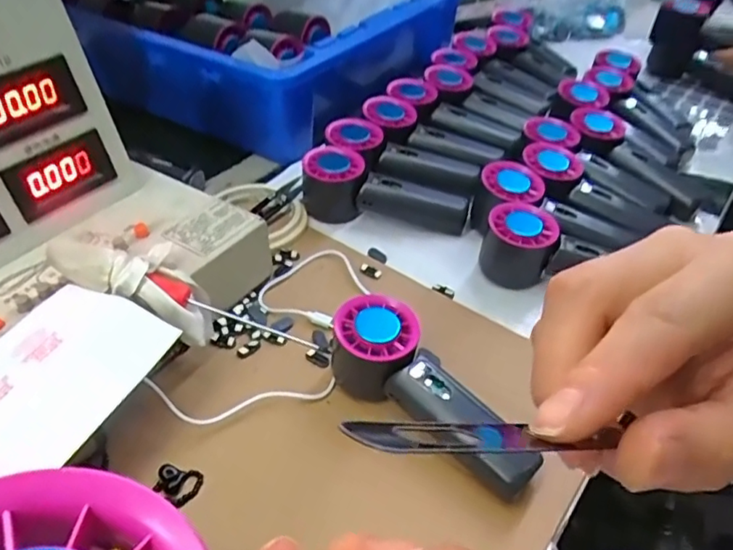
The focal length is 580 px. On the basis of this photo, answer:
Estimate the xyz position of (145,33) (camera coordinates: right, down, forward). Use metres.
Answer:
(-0.236, -0.257, 0.622)

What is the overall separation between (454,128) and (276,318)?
1.038 feet

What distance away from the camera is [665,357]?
0.432 feet

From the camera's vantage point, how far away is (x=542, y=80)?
2.443ft

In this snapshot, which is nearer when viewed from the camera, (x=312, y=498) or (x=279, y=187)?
(x=312, y=498)

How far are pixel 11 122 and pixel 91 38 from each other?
0.334m

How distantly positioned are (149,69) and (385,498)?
0.537 metres

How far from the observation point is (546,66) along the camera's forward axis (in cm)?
79.5

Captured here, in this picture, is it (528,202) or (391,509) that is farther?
(528,202)

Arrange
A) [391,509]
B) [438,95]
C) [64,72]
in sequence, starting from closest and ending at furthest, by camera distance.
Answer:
[391,509]
[64,72]
[438,95]

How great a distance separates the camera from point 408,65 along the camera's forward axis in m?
0.834

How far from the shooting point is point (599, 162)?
572mm

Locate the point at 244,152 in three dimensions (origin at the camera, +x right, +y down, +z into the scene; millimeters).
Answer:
(-138, -140, 662)

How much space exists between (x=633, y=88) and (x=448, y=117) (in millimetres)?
258

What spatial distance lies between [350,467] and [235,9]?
59.1 centimetres

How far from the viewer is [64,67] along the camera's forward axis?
0.417 m

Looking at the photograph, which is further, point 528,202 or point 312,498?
point 528,202

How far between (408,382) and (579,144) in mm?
343

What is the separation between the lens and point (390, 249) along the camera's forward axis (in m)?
0.519

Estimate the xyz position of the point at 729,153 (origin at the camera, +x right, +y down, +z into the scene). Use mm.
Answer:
(434, -145, 697)

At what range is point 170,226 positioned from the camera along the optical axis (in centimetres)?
44.9

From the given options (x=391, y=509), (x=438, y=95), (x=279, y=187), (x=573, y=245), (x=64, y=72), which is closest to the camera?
(x=391, y=509)

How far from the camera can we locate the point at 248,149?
2.199 ft
